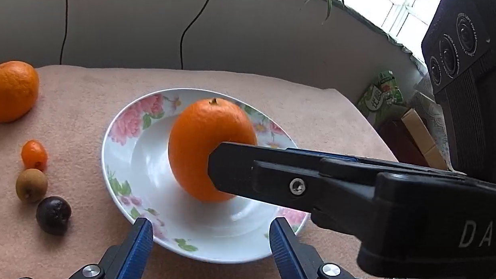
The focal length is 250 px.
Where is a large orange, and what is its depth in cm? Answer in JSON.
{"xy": [208, 122], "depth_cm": 14.3}
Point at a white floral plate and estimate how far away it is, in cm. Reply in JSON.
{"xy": [228, 231], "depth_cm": 17.3}
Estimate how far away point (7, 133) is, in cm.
18.1
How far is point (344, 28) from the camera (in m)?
0.515
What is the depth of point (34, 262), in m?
0.123
